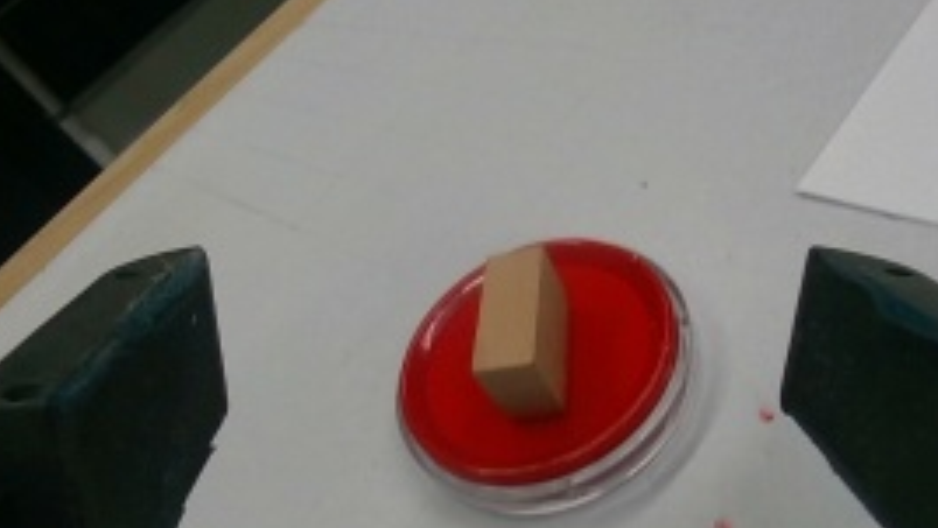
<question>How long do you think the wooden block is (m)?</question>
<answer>0.040</answer>
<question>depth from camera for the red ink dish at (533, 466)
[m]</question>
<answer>0.176</answer>
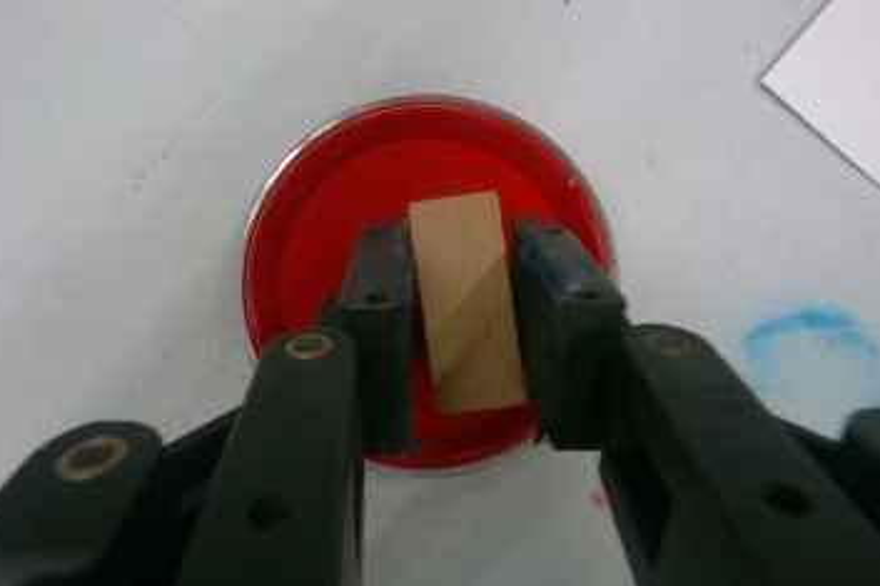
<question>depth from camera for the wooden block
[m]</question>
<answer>0.089</answer>
